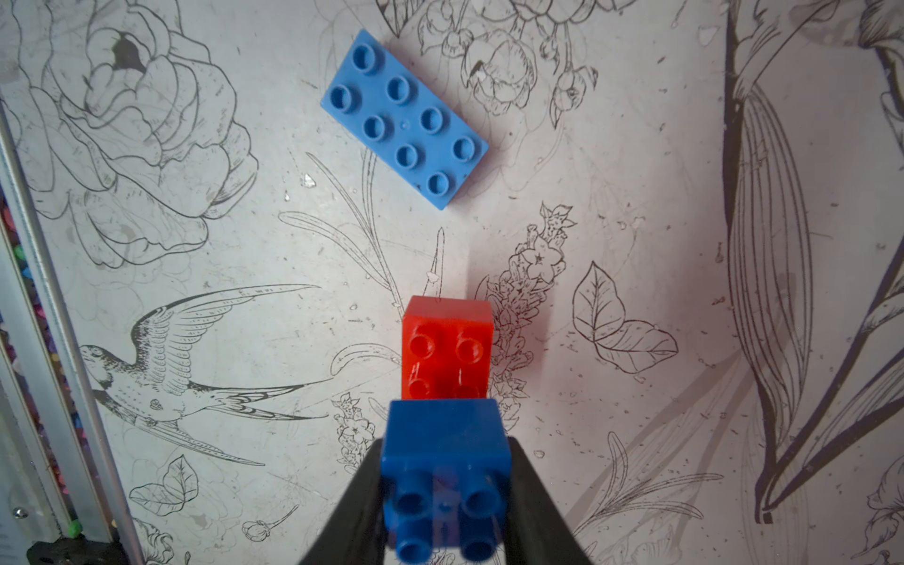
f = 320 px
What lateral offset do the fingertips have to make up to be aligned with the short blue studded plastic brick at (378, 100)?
left by 0.027 meters
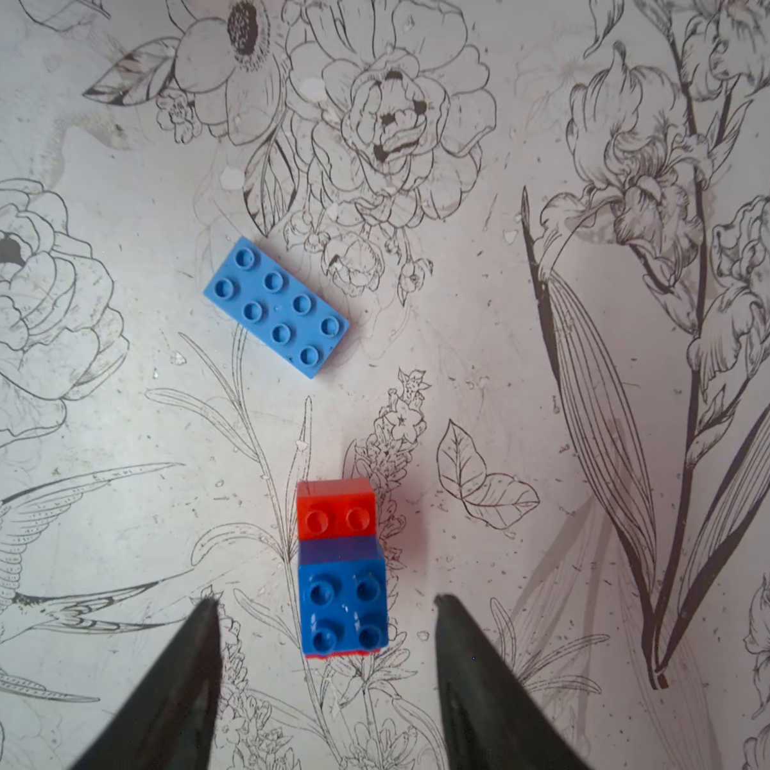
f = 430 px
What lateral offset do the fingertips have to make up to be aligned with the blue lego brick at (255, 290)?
left by 0.035 meters
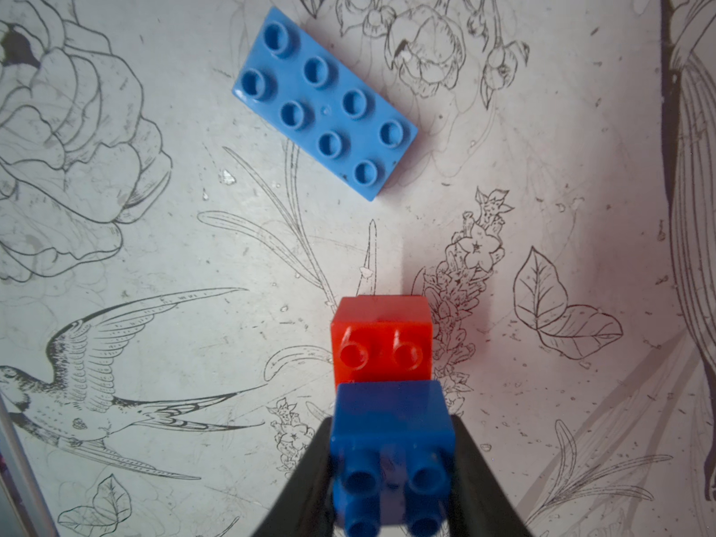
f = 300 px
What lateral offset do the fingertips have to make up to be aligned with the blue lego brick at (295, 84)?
left by 0.035 meters
